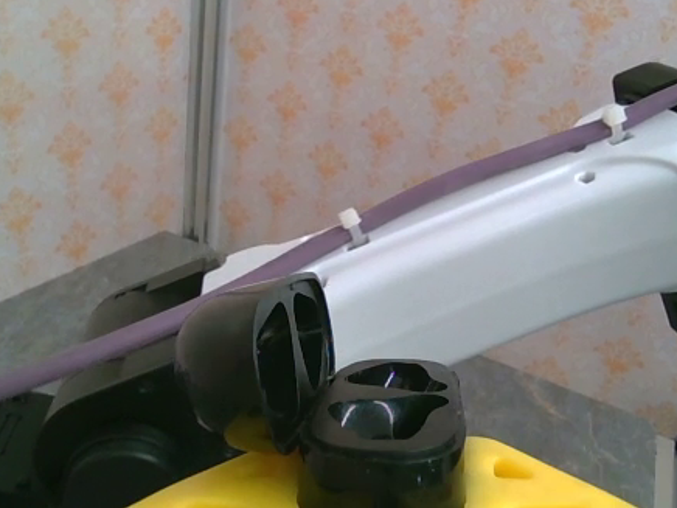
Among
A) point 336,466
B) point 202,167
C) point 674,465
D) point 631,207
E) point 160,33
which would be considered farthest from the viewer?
point 202,167

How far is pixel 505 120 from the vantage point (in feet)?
2.268

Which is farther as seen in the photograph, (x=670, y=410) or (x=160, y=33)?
(x=160, y=33)

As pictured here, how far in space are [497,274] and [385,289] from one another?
0.036m

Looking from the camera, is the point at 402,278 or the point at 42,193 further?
the point at 42,193

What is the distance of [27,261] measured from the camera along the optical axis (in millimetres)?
724

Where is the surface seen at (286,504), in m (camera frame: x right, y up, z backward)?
(-0.006, -0.028, -0.070)

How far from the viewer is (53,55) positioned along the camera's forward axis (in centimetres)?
66.5

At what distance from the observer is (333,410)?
77mm

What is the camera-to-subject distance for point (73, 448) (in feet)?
0.635

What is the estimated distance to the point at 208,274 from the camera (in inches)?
9.09

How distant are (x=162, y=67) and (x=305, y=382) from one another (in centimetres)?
79.9

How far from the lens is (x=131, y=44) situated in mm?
748

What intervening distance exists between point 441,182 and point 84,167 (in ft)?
2.119

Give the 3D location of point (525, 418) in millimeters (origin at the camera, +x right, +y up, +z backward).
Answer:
(201, -176, -643)

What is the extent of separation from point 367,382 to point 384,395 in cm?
1.0

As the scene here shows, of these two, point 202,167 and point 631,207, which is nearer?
point 631,207

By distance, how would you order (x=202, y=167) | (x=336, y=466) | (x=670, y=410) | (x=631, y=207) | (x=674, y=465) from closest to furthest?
(x=336, y=466), (x=631, y=207), (x=674, y=465), (x=670, y=410), (x=202, y=167)

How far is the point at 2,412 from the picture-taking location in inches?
9.33

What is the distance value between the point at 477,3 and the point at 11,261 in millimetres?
595

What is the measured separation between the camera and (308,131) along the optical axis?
2.696 ft

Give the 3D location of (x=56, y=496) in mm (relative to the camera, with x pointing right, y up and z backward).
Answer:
(-91, -78, -202)

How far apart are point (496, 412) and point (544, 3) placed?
438 millimetres
